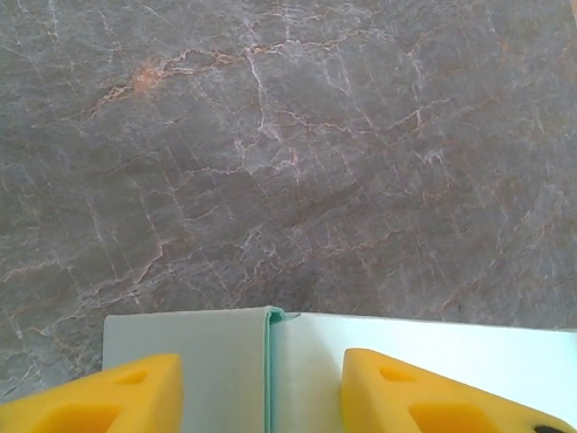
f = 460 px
Which sits in front relative to the camera, point (x=554, y=356) or point (x=310, y=323)?
(a) point (x=554, y=356) (b) point (x=310, y=323)
b
Which of the two, point (x=419, y=131) or point (x=89, y=102), is further from the camera?
(a) point (x=89, y=102) (b) point (x=419, y=131)
b
i need the depth for point (x=221, y=274)
(a) 20 cm (b) 42 cm (c) 29 cm (d) 14 cm
a
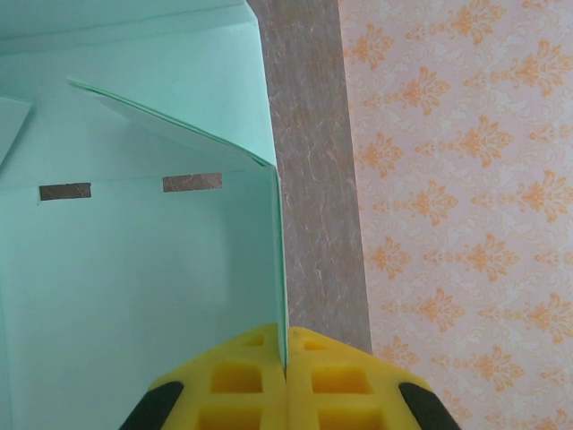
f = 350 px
Which sits in front relative to the camera, point (x=423, y=37) or point (x=284, y=173)?
(a) point (x=423, y=37) (b) point (x=284, y=173)
b
i need the depth for point (x=407, y=256)
(a) 11 cm (b) 48 cm (c) 17 cm (d) 29 cm
b
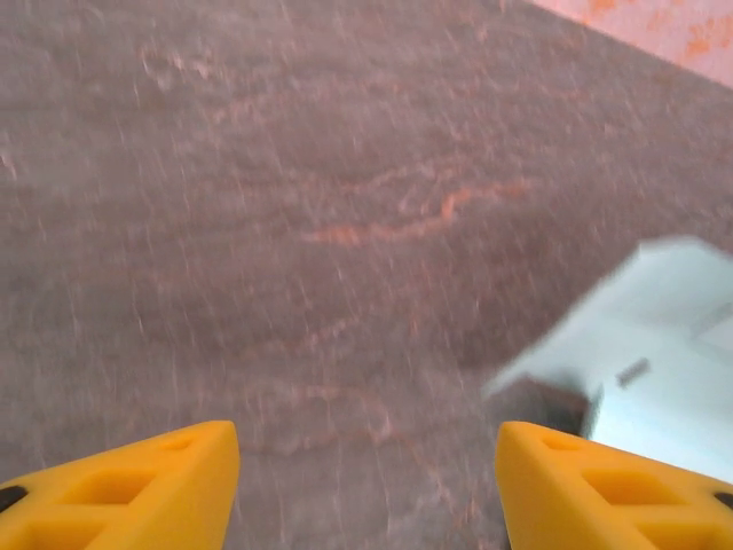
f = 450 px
Which sits in front relative to the camera, point (x=574, y=166) or point (x=698, y=393)?
(a) point (x=574, y=166) (b) point (x=698, y=393)
b
i need the depth for point (x=278, y=350)
(a) 30 cm (b) 20 cm
b
